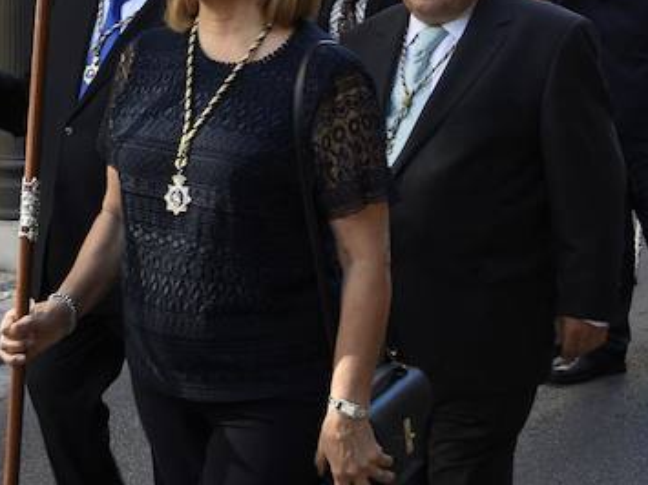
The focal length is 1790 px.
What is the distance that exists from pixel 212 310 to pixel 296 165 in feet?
1.08

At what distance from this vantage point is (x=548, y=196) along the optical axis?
448cm

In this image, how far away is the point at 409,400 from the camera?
367cm

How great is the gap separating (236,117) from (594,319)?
1.28 metres

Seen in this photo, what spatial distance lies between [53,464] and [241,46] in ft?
5.72

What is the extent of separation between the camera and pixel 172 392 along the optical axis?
3558 millimetres

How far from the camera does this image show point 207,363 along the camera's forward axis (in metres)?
3.50

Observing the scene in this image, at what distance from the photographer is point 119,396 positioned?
715 cm

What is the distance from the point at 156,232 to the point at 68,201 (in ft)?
4.07

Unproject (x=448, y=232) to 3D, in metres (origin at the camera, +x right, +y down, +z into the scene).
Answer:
(0.30, -0.03, 4.45)

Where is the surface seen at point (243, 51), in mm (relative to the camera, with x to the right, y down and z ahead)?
(-159, -380, 3558)

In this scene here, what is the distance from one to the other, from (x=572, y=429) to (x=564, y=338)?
2.51 metres

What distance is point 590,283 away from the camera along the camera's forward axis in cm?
437

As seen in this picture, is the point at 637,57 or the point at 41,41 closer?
the point at 41,41

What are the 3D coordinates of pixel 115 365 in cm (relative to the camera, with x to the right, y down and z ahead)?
(-56, 33, 486)

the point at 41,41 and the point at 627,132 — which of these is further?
the point at 627,132

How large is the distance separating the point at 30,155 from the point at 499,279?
1.22 meters

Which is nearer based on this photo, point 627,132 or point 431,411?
point 431,411

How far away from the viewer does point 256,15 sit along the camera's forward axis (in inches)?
141

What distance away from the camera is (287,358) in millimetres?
3508

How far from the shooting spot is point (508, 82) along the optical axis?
4.44m
